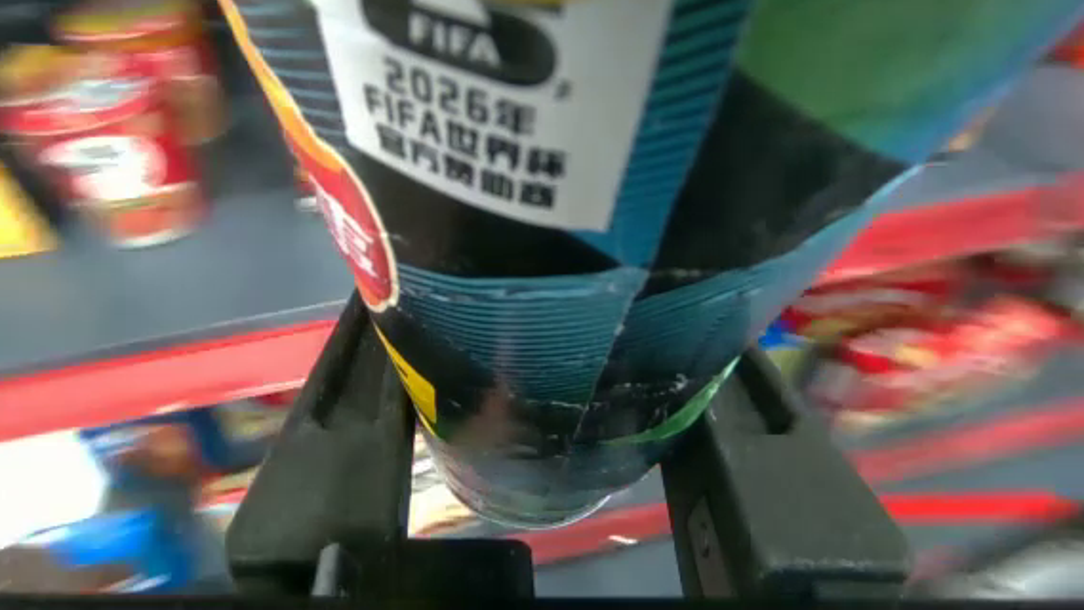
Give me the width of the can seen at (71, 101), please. 8.1 centimetres
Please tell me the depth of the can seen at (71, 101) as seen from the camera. 34.9 centimetres
